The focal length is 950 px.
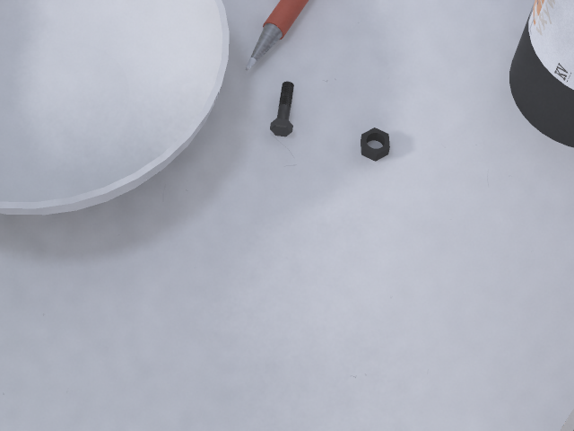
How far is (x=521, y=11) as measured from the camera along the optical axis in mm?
490

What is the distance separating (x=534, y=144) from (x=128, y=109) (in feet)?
0.64

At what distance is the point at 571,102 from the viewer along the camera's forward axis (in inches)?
16.80

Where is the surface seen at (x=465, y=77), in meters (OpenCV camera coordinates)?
(0.088, -0.068, 0.471)

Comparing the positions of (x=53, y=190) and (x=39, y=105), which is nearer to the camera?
(x=53, y=190)

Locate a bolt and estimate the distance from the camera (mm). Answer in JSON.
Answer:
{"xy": [283, 111], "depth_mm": 450}

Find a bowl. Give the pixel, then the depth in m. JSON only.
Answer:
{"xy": [54, 96], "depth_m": 0.457}

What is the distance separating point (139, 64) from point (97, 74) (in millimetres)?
21

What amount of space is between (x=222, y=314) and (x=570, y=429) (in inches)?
6.80

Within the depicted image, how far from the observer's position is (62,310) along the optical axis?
16.17 inches

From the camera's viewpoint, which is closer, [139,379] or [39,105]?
[139,379]

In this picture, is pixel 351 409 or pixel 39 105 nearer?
pixel 351 409

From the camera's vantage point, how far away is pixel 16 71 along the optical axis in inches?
18.23

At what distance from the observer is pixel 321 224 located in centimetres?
43.2

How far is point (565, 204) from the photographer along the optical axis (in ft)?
1.44

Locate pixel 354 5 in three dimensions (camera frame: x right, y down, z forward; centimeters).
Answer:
(3.5, -10.8, 49.0)

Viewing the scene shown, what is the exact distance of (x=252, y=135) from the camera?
453 millimetres

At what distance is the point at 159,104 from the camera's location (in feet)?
1.49

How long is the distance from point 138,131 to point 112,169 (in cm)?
2.5

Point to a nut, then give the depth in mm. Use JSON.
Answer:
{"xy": [375, 136], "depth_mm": 450}
